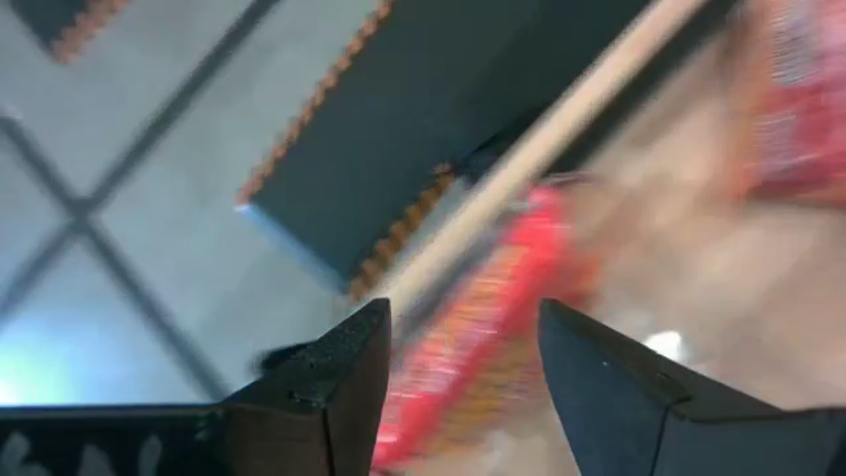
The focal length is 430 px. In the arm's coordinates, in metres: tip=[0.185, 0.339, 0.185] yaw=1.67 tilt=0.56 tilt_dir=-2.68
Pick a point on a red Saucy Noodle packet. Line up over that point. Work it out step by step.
Red Saucy Noodle packet: at (791, 74)
Where the gripper would land: (489, 316)
Error right in the picture ≈ 0.164 m
Error up in the picture ≈ 0.129 m
Picture right, in the arm's axes = (cos(yaw), sin(yaw)) = (cos(1.67), sin(1.67)) = (-0.099, 0.995)
Picture up, in the arm's axes = (-sin(yaw), cos(yaw)) = (-0.995, -0.099)
Move = error right × picture right + error up × picture up = 0.164 × (-0.099, 0.995) + 0.129 × (-0.995, -0.099) = (-0.145, 0.150) m
New position = tip + move = (0.185, 0.339) + (-0.145, 0.150) = (0.040, 0.489) m
Distance to move = √((-0.145)² + 0.150²) = 0.209 m
Lined up before moving (within 0.02 m)? 0.209 ≥ 0.02, so no
